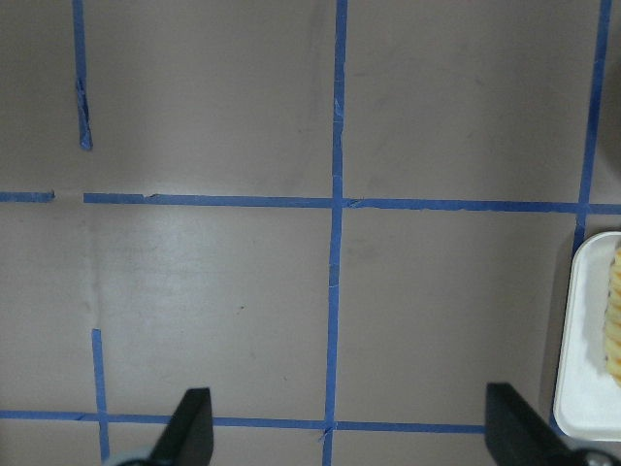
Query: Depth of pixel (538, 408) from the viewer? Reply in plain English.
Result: The camera sees pixel (538, 408) at a depth of 473 mm.
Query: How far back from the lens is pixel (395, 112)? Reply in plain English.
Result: Seen from the camera, pixel (395, 112) lies at a depth of 423 mm.
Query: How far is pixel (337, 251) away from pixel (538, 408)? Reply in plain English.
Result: Between pixel (337, 251) and pixel (538, 408), the distance is 271 mm.
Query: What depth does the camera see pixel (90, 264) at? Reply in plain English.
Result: In camera coordinates, pixel (90, 264) has a depth of 456 mm.
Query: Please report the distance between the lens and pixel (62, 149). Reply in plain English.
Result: Along the camera's viewing axis, pixel (62, 149) is 435 mm out.
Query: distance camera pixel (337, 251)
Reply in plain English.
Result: Pixel (337, 251) has a depth from the camera of 448 mm.
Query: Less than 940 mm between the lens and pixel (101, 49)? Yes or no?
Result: yes
